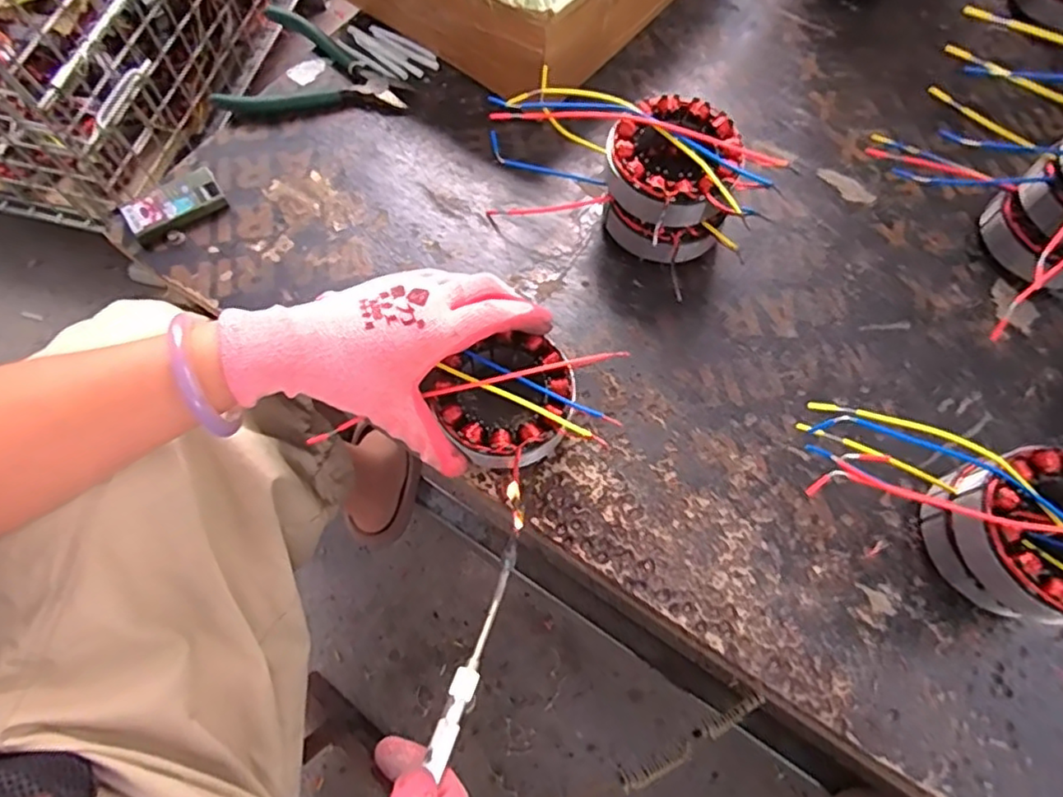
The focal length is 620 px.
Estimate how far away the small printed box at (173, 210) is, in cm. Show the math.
Edges: (128, 228), (218, 184)
True size across the view ≈ 7.3 cm
Size in pixels = sqrt((218 - 128)^2 + (228 - 184)^2) = 100 px
Distance from the camera = focal length * true size / size in pixels = 620 * 7.3 / 100 = 45.3 cm
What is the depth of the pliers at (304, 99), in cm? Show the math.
Edges: (211, 102), (405, 103)
True size across the view ≈ 15.6 cm
Size in pixels = sqrt((405 - 211)^2 + (103 - 102)^2) = 194 px
Distance from the camera = focal length * true size / size in pixels = 620 * 15.6 / 194 = 49.9 cm
